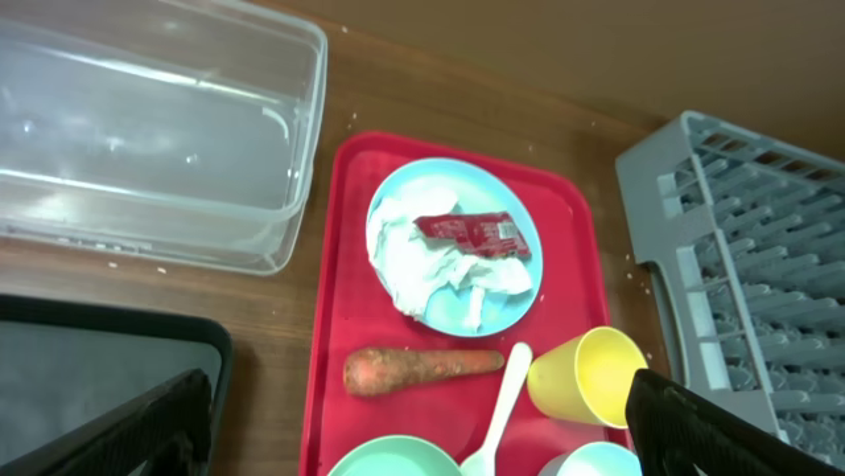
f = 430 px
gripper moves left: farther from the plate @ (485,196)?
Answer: Yes.
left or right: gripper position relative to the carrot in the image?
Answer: right
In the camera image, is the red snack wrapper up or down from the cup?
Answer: up
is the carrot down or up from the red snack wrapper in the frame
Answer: down
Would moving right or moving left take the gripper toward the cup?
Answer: right
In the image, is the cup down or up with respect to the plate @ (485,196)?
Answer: down
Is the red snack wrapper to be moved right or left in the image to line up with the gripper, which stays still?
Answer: left
